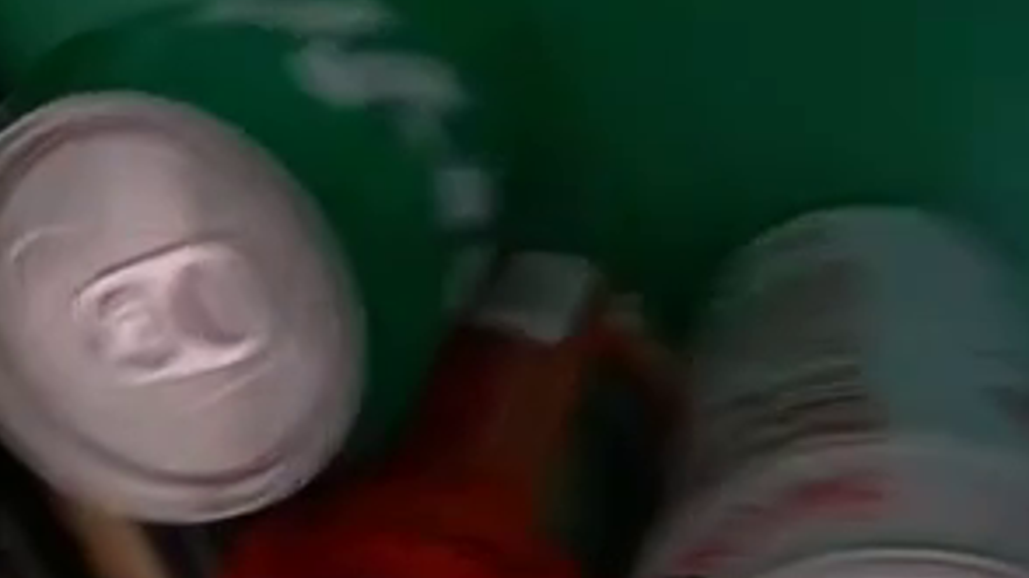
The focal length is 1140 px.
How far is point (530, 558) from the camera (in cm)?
14.2
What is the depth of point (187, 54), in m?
0.124
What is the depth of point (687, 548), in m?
0.135
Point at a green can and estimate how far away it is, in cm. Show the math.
Location: (222, 215)
Edges: (171, 10), (308, 477)
Apparent size = √((308 - 171)² + (477 - 10)²) = 487 px
Actual size ≈ 5.6 cm
Distance from the camera = focal length × actual size / apparent size = 1140 × 5.6 / 487 = 13.1 cm
